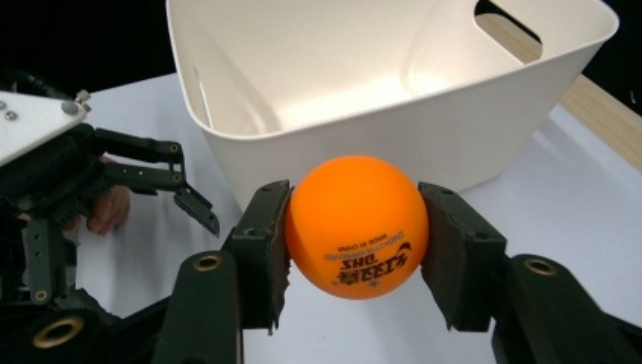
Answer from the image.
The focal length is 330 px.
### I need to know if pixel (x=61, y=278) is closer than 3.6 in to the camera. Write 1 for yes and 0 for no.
0

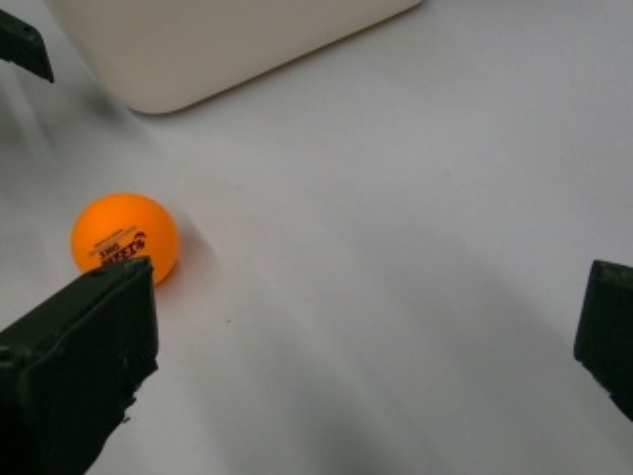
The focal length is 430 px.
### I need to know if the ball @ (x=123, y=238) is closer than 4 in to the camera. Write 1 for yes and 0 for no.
0

